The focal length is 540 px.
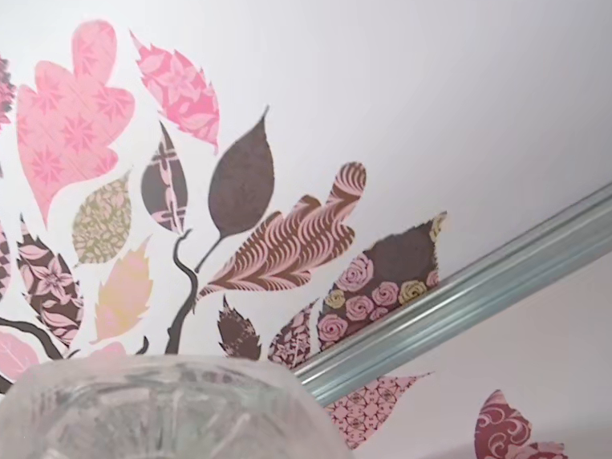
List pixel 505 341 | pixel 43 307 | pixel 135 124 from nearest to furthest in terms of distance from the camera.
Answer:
pixel 135 124 → pixel 43 307 → pixel 505 341

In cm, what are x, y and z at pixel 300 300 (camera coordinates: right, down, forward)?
(-0.8, 5.9, 48.1)

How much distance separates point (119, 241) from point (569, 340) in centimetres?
40.0

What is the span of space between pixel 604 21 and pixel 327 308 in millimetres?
261

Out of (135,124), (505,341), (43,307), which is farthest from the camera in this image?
(505,341)

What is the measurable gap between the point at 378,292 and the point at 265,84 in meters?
0.189

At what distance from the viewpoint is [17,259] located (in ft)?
1.386

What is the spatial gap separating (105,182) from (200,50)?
118 millimetres

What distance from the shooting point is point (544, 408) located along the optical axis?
56.0 centimetres

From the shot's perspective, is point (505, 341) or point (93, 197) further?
point (505, 341)

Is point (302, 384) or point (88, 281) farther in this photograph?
point (302, 384)

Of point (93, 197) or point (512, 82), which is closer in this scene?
point (93, 197)

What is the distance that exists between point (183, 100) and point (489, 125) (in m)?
0.227

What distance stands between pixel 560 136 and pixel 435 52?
11.3 centimetres

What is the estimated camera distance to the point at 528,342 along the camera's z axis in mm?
533

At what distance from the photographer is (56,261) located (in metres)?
0.430

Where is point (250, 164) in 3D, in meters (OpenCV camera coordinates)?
(-0.047, -0.047, 0.436)

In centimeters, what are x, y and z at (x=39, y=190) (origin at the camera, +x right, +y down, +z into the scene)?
(-21.6, -3.2, 41.0)

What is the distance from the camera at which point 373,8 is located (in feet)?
1.375

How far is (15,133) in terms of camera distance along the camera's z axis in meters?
0.394

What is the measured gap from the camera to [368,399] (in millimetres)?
528

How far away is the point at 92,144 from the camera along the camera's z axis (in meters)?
0.408

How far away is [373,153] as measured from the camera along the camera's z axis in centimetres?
45.1
